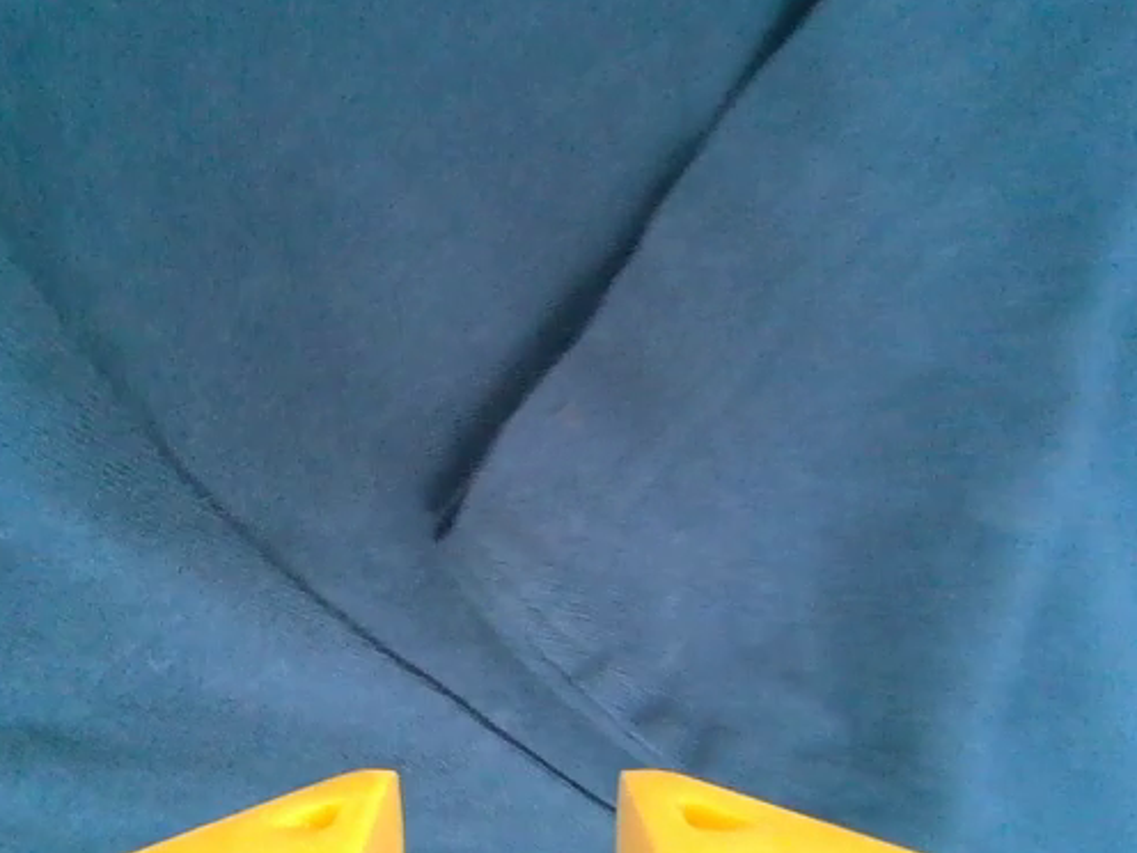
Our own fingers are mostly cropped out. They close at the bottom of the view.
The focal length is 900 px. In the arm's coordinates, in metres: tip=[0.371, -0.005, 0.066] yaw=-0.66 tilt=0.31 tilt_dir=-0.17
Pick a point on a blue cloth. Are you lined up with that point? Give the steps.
Blue cloth: at (507, 365)
Where the gripper would land: (425, 623)
Offset right in the image ≈ 0.013 m
Offset up in the image ≈ 0.039 m
Image right, in the arm's axes = (cos(yaw), sin(yaw)) = (cos(-0.66), sin(-0.66)) = (0.790, -0.613)
Image up, in the arm's axes = (-sin(yaw), cos(yaw)) = (0.613, 0.790)
Move = offset right × image right + offset up × image up = 0.013 × (0.790, -0.613) + 0.039 × (0.613, 0.790) = (0.034, 0.023) m
New position = tip + move = (0.371, -0.005) + (0.034, 0.023) = (0.405, 0.018) m
Length of the move = √(0.034² + 0.023²) = 0.041 m
Lined up (within 0.02 m)? 0.041 ≥ 0.02, so no
